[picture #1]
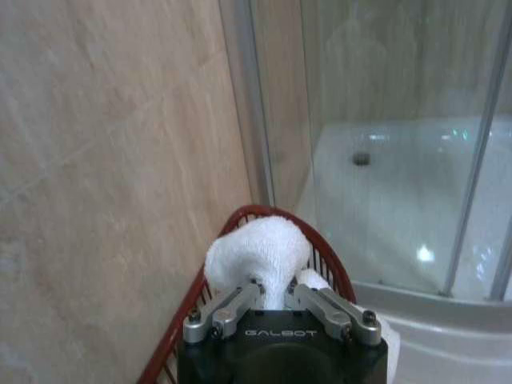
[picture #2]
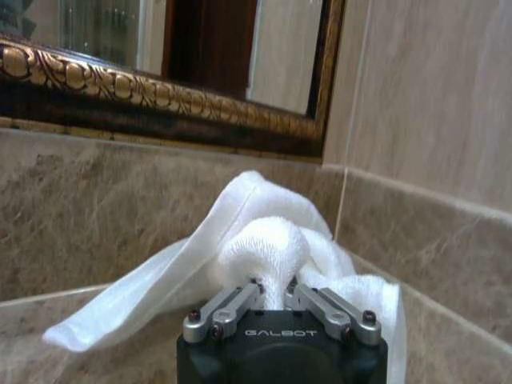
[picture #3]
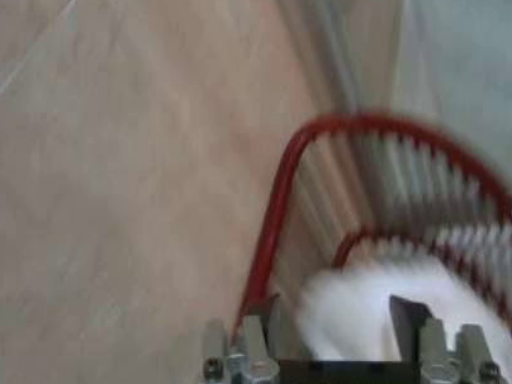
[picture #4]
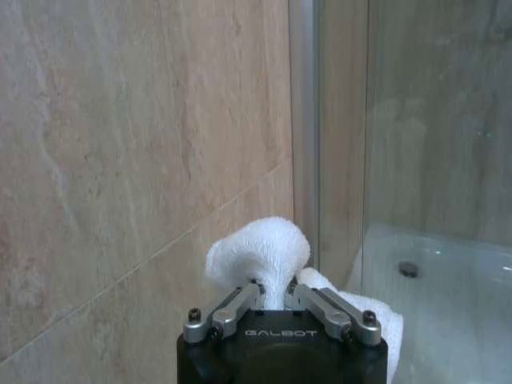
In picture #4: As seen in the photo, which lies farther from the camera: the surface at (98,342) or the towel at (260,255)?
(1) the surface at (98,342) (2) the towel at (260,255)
(1)

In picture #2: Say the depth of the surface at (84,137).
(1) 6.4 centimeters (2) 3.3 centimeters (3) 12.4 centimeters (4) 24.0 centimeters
(4)

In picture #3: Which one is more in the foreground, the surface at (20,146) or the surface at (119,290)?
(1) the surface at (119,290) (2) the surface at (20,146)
(2)

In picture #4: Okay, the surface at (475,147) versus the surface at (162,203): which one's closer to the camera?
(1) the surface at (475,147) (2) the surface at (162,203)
(2)

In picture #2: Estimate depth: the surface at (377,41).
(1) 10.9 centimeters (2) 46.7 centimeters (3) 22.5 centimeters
(2)

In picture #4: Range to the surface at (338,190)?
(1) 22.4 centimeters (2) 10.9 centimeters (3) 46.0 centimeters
(3)

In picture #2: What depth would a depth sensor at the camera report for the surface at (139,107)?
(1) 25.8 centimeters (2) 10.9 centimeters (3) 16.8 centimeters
(1)

